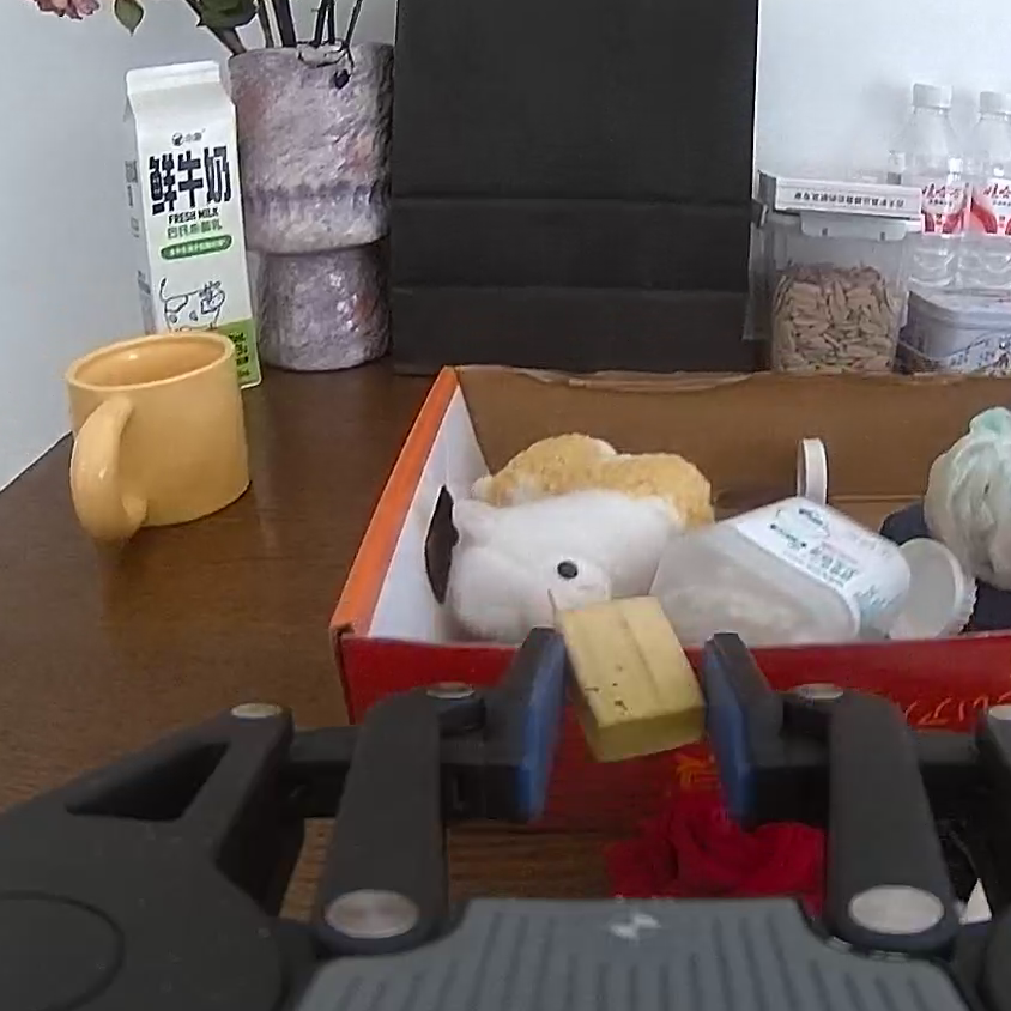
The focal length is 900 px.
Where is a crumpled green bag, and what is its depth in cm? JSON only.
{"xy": [1006, 500], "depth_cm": 29.5}
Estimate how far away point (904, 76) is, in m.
0.687
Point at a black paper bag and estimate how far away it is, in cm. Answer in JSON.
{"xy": [577, 149], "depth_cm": 59.5}
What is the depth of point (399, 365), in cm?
64.0
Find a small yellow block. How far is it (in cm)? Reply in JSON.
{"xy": [631, 677], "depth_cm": 14.0}
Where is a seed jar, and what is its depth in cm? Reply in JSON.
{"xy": [839, 302], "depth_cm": 63.3}
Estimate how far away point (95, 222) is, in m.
0.689
